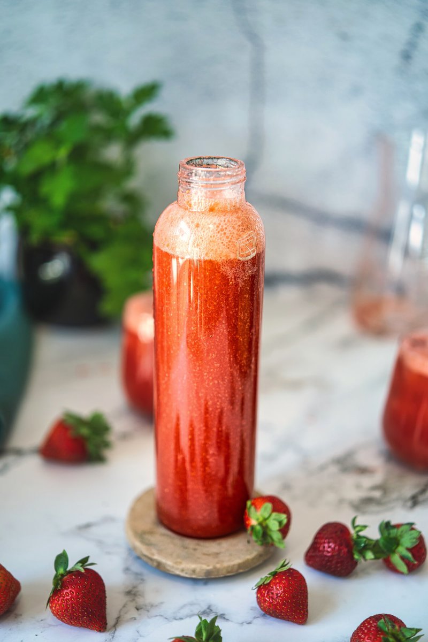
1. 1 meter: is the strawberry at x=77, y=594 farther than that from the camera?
no
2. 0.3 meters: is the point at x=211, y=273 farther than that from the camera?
yes
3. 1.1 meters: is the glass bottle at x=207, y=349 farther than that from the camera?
no
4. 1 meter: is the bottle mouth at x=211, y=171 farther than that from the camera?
no
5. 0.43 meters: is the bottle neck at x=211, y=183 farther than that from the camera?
yes
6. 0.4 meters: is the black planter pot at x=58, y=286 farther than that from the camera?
yes
